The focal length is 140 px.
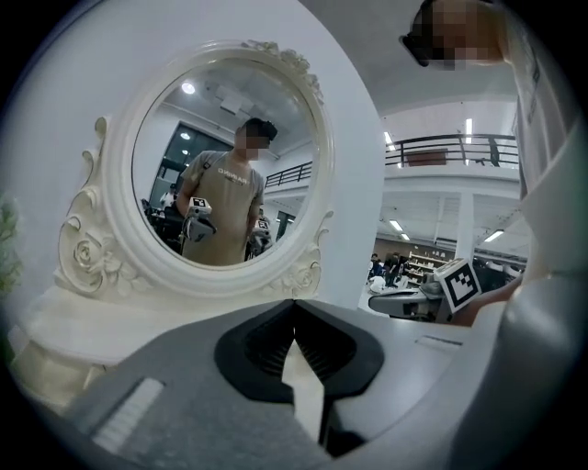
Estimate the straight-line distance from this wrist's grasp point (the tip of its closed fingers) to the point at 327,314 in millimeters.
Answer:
33

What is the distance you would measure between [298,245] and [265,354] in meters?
0.31

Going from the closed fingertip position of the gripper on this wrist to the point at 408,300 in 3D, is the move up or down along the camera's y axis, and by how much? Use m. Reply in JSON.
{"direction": "down", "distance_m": 0.060}

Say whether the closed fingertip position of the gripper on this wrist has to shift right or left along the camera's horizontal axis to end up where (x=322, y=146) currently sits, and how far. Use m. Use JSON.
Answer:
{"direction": "right", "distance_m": 0.086}

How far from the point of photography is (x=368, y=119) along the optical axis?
0.66 metres

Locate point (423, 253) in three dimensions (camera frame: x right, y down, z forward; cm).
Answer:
(502.3, 81.1, 423.8)

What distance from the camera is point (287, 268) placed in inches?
14.47

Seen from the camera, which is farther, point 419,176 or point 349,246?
point 419,176

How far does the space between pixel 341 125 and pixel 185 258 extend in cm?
68.5

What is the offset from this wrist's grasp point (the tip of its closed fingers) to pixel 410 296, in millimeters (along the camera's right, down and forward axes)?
(196, 59, 79)

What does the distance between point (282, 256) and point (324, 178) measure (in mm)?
276

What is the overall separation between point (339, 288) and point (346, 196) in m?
0.43

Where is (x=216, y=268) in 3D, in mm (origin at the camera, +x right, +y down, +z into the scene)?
(-167, 76, 271)

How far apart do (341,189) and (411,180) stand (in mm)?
3002

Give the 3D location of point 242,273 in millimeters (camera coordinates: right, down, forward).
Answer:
(-117, 90, 294)

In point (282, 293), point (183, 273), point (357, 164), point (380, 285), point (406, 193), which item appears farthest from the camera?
point (380, 285)

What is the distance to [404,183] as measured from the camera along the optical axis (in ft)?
7.86

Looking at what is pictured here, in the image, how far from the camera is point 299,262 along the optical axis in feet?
1.32

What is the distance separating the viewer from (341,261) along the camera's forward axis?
0.59m

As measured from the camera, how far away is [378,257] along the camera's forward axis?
508.8 centimetres

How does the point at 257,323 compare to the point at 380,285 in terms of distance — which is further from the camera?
the point at 380,285

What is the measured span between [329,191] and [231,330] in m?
0.44

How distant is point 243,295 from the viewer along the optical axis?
30.1 centimetres

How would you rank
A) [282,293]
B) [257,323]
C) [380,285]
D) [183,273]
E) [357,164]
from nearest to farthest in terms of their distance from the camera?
[257,323] → [183,273] → [282,293] → [357,164] → [380,285]

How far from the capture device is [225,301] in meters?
0.28

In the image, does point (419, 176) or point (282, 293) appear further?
point (419, 176)

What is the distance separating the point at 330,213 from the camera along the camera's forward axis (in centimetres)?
44.3
